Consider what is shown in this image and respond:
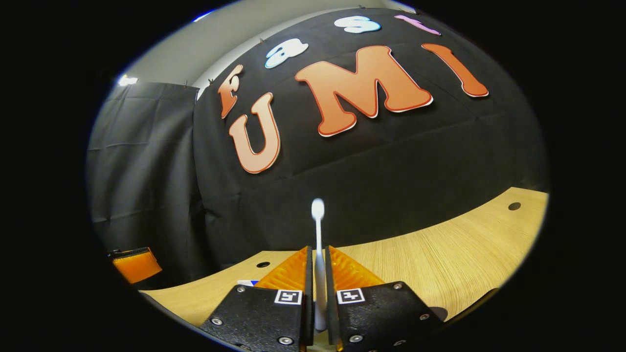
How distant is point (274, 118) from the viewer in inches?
20.61

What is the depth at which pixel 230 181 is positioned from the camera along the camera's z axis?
0.678 metres

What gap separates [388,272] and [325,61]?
0.707 meters

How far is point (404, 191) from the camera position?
0.385m

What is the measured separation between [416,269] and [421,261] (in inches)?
1.17

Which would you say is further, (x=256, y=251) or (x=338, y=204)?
(x=256, y=251)

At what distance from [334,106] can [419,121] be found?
25.3cm

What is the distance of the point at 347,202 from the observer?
0.460 metres

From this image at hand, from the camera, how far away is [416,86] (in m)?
0.296

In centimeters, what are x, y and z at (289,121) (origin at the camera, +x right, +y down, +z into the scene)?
(-8.6, -22.8, 49.7)

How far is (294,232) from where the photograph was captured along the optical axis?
562 mm

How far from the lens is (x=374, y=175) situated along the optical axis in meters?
0.414

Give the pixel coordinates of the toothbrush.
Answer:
(318, 244)

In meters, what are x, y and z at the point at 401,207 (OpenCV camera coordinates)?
(0.248, 0.089, 0.395)

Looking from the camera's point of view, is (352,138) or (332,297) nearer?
(332,297)

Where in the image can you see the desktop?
(440, 264)

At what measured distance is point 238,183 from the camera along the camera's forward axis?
0.671m

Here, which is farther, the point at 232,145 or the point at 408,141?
the point at 232,145

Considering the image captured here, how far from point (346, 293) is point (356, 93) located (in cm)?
49.0
